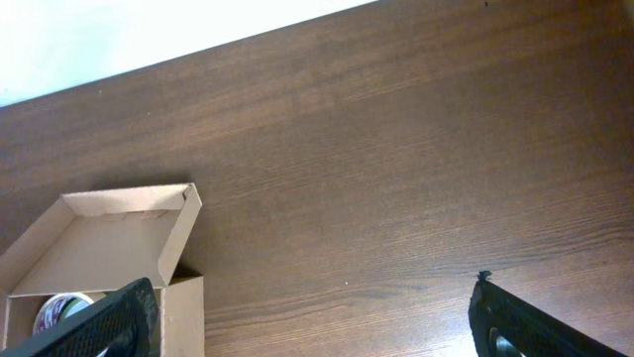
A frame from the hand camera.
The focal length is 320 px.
<question>Tell me the along-axis distance from the gripper's tips to the cardboard near (106,239).</question>
<answer>10.8 inches</answer>
<question>Compute the lateral displacement of the cardboard near (106,239) from the center of the fingertips.</question>
<answer>left 10.9 inches</answer>
